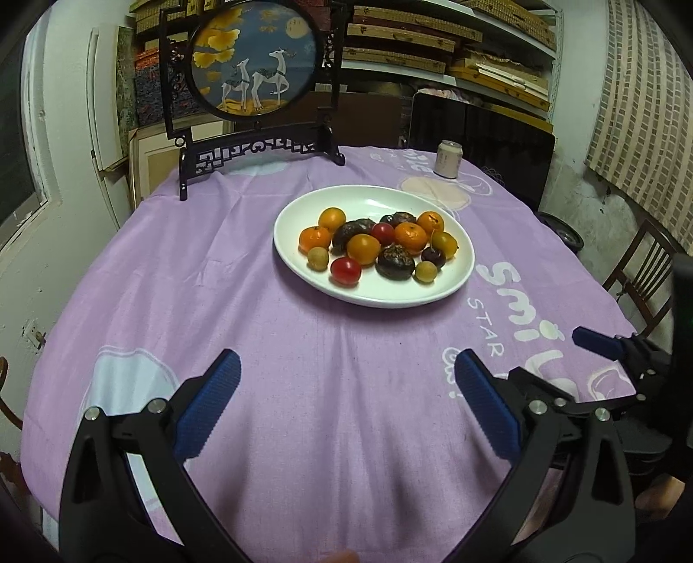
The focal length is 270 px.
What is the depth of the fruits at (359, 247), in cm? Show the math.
Actual size ≈ 3.6 cm
Edges: (348, 241), (376, 256)
Apparent size = √((376 - 348)² + (256 - 241)²) = 32 px
Depth = focal length × actual size / apparent size = 270 × 3.6 / 32 = 30.4 cm
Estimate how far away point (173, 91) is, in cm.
34.4
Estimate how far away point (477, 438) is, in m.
0.170
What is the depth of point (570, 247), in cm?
103.1
